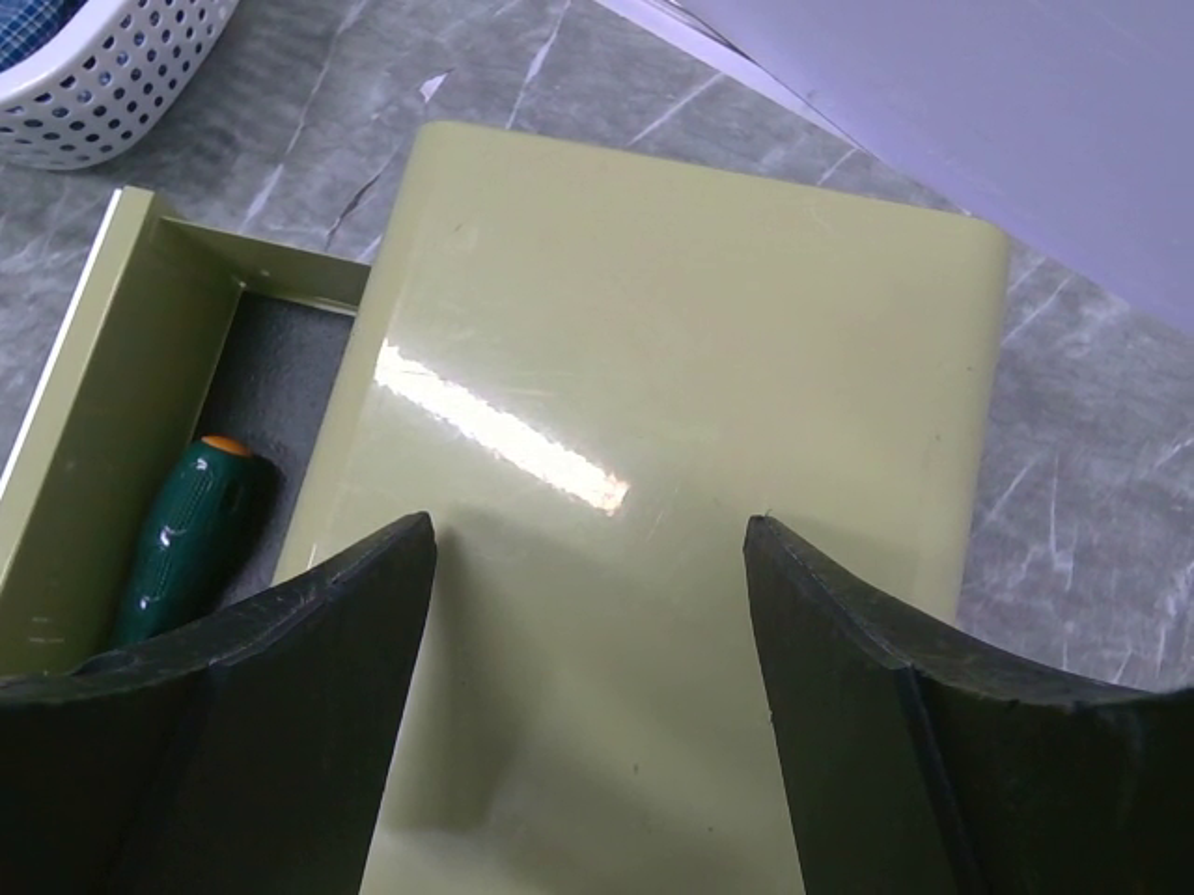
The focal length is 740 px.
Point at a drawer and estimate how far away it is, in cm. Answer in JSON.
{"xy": [92, 392], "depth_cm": 21.8}
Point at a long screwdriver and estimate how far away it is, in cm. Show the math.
Position in the image: (183, 537)
Edges: (142, 529), (225, 571)
Apparent span = √((225 − 142)² + (571 − 529)²) = 93 px
Real span ≈ 2.9 cm
Depth = focal length × real span ÷ apparent span = 740 × 2.9 ÷ 93 = 23.1 cm
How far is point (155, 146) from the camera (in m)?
0.363
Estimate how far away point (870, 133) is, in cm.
39.2
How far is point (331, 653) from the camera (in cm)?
9.7
